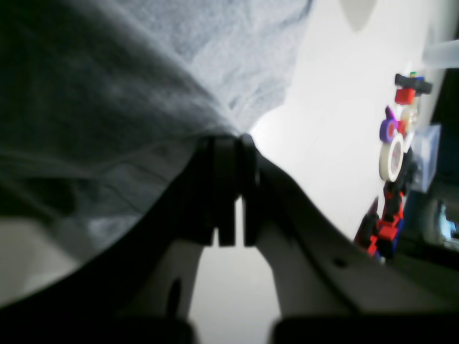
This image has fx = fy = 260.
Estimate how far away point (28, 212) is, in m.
0.154
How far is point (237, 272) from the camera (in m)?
0.293
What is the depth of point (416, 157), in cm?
70.4
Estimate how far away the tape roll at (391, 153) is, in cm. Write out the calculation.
Real size ≈ 10.7 cm
Edge pixels: (387, 180), (395, 134)
Apparent size = sqrt((395 - 387)^2 + (180 - 134)^2) = 47 px
Distance from the camera = focal length * real size / apparent size = 260 * 10.7 / 47 = 59.2 cm
